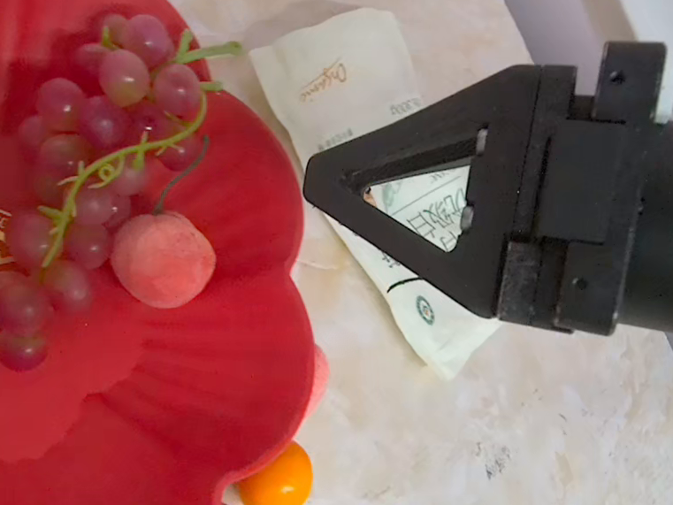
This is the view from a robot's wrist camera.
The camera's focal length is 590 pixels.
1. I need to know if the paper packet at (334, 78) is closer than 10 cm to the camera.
No
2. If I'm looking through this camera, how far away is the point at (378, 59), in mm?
382
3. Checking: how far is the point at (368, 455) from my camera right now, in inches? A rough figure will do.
12
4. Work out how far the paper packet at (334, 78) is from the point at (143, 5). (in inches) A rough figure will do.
5
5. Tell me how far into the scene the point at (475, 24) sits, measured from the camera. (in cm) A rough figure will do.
52
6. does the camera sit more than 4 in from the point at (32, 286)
Yes
